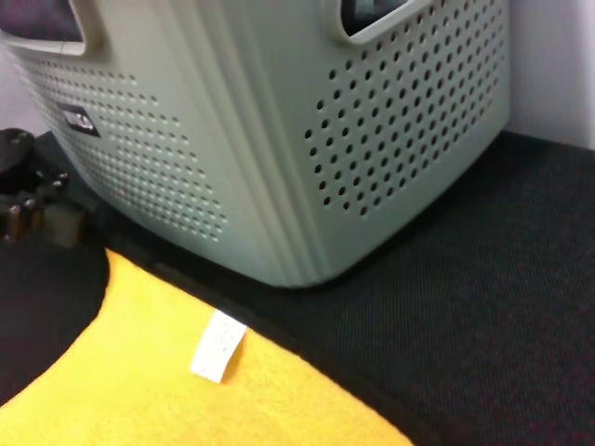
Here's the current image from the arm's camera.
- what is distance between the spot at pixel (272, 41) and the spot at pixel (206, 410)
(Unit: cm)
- 17.1 cm
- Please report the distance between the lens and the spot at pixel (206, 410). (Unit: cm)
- 26.9 cm
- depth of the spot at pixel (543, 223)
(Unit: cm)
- 31.5 cm
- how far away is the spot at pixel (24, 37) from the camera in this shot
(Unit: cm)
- 33.6 cm
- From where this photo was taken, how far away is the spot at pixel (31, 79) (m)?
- 0.398 m
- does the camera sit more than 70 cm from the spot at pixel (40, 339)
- no
